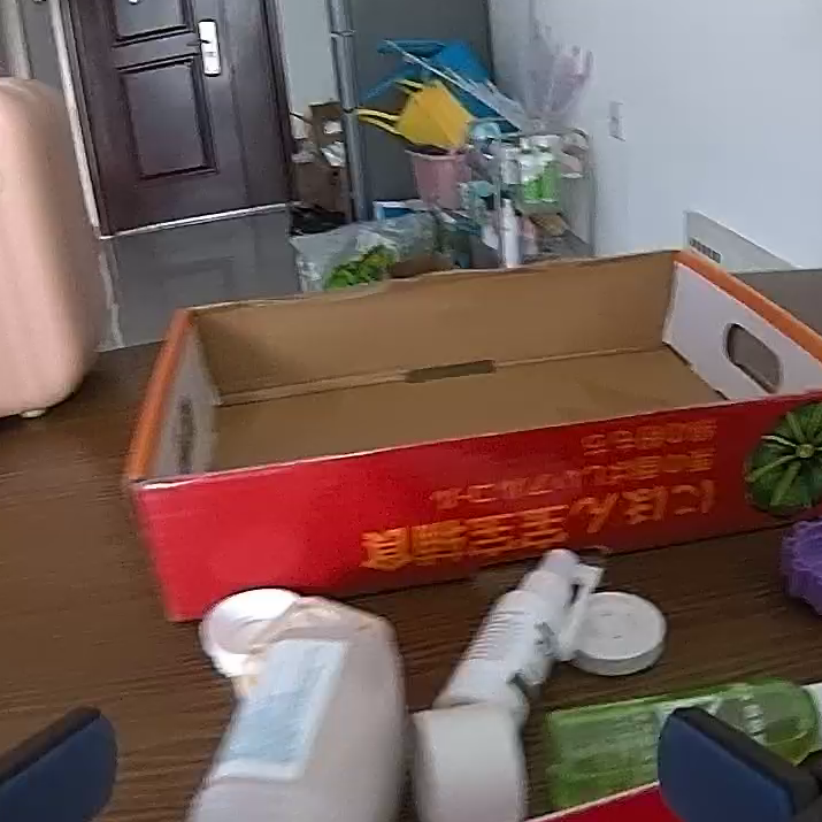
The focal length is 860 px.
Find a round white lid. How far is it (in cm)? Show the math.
Pixel: (615, 634)
Endpoints: (579, 622), (663, 650)
Apparent size = √((663 − 579)² + (650 − 622)²) = 89 px
True size ≈ 3.4 cm
Distance from the camera = focal length × true size ÷ apparent size = 860 × 3.4 ÷ 89 = 32.9 cm
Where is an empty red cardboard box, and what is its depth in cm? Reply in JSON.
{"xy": [512, 534], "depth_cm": 35.7}
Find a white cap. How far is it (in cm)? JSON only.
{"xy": [471, 769], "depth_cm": 22.7}
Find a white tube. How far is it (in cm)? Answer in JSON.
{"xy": [523, 625], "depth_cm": 30.0}
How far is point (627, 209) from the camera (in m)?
1.867
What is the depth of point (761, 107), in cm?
119.7
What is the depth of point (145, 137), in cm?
434.4
